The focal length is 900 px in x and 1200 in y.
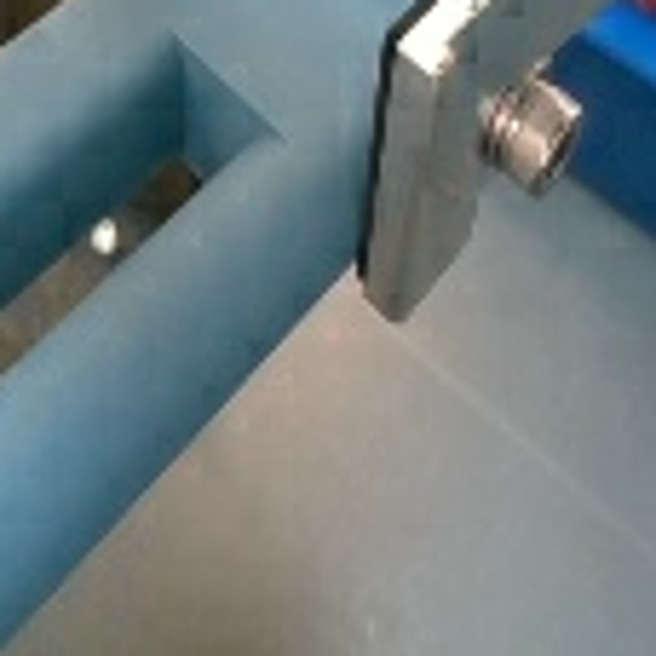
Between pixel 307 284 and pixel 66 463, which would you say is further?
pixel 307 284

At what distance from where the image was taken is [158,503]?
11.48 inches

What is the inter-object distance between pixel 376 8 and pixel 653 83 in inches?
9.09

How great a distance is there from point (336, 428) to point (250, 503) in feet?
0.123

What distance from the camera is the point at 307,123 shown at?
12.9cm

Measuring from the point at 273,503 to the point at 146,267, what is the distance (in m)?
0.185

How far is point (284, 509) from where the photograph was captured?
0.296m

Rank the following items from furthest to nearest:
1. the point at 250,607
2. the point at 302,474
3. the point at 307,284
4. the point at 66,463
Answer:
the point at 302,474
the point at 250,607
the point at 307,284
the point at 66,463

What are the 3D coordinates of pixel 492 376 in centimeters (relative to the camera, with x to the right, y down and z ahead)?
(5.8, 1.3, 33.1)

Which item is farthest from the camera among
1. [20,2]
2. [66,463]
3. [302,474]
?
[20,2]

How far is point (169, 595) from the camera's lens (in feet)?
0.910

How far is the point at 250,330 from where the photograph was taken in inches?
4.73

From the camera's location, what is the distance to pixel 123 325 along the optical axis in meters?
0.113

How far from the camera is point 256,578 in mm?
283

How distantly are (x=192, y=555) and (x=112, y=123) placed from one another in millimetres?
172

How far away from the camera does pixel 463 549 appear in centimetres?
29.6

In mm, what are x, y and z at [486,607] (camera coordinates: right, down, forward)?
(48, 65, 288)

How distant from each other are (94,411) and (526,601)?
211 millimetres

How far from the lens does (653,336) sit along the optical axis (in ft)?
1.141

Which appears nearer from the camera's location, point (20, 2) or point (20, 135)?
point (20, 135)

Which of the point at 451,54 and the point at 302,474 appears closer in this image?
the point at 451,54

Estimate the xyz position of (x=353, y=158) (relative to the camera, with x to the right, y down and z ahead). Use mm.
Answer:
(3, -18, 130)
